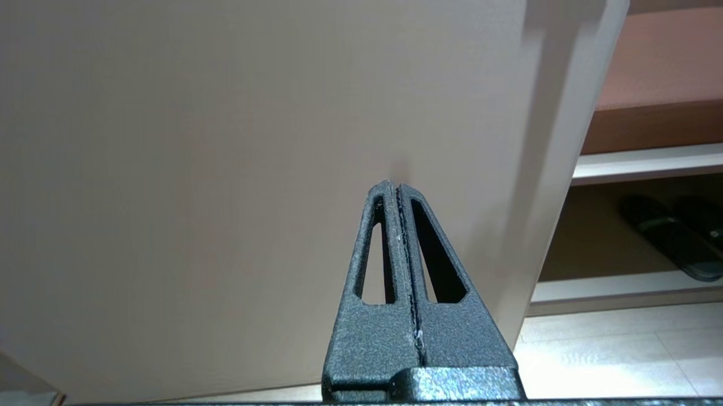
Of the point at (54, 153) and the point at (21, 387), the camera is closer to the point at (54, 153).
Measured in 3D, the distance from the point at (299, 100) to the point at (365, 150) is 3.8in.
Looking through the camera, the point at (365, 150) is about 17.4in away.
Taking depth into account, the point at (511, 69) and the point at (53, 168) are 21.4in apart.
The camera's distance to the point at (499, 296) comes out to 25.5in.
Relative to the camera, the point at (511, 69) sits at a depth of 15.1in.
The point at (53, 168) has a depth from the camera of 17.4in.
